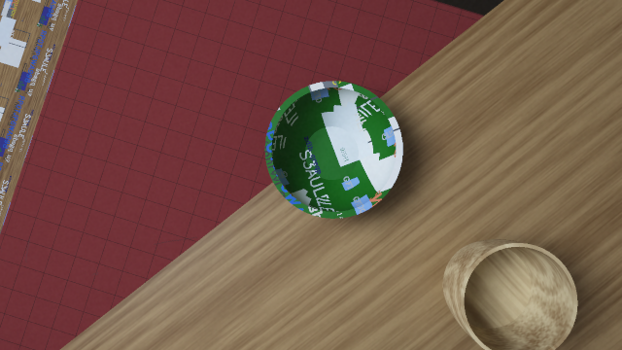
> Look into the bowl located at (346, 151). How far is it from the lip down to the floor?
about 3.2 centimetres
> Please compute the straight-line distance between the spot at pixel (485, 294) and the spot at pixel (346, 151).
about 15.4 centimetres
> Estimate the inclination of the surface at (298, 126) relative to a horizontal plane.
about 47 deg
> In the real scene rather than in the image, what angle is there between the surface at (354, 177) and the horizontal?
about 41 deg
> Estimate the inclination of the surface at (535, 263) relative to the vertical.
about 5 deg
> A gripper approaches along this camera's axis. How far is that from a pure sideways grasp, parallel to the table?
about 88 deg
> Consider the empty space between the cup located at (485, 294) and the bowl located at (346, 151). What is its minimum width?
about 7.1 centimetres
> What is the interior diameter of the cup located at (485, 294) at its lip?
about 7.3 centimetres
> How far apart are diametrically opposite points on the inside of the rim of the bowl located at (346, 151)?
about 8.8 centimetres
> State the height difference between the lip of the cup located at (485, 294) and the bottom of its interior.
about 5.1 centimetres
